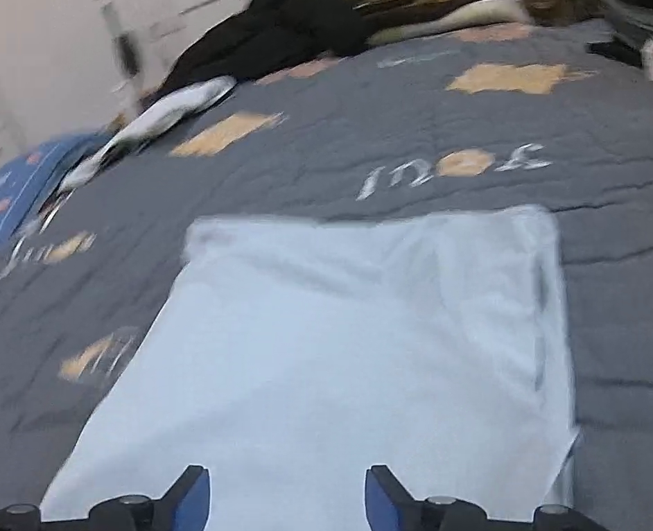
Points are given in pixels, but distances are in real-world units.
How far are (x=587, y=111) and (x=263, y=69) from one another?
1057mm

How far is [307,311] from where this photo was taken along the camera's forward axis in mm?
333

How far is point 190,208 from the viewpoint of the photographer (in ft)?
2.094

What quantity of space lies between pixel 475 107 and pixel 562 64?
12.25 inches

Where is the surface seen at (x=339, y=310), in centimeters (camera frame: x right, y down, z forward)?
(0.8, 2.8, 32.4)

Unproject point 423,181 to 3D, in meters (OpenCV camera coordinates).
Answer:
(0.098, -0.087, 0.518)

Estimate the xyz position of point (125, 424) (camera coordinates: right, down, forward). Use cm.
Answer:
(-11.4, 8.8, 26.7)

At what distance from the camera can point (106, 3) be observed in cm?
186.8

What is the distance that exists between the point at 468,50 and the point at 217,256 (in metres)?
0.941

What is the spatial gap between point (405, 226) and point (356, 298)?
0.298 feet

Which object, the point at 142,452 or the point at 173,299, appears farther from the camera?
the point at 173,299

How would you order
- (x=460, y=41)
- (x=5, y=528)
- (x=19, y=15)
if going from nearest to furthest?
(x=5, y=528) < (x=460, y=41) < (x=19, y=15)

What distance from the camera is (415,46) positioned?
4.236 feet

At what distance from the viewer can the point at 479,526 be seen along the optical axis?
0.086m

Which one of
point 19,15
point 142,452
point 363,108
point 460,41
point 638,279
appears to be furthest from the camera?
point 19,15

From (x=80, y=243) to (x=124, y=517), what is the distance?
0.666 metres

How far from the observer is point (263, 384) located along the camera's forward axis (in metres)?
0.275

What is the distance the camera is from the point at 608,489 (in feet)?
0.630

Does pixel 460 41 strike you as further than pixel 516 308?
Yes

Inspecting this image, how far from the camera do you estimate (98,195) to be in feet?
2.824

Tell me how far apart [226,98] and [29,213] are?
22.17 inches

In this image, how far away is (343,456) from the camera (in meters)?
0.216

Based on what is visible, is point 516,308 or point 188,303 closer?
point 516,308
